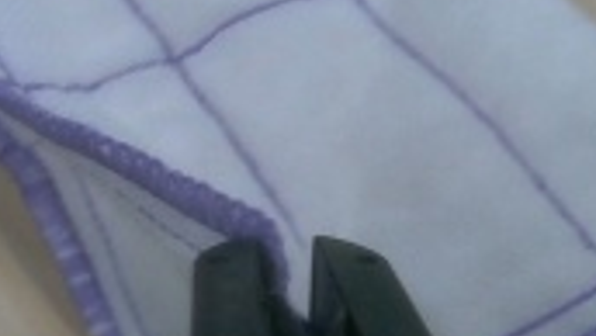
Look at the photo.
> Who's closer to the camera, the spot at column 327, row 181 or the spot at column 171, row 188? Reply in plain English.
the spot at column 171, row 188
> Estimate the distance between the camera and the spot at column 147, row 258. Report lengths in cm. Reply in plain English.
11.0 centimetres or so.
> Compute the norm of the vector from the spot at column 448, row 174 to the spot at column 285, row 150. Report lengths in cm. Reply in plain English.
About 3.1 centimetres, straight-line.
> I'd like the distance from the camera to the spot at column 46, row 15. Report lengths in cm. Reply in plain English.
It's about 15.7 centimetres away.
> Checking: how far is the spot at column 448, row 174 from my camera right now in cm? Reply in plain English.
It's roughly 14.6 centimetres from the lens.
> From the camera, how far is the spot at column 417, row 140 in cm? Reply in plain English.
Estimated at 15.2 centimetres.
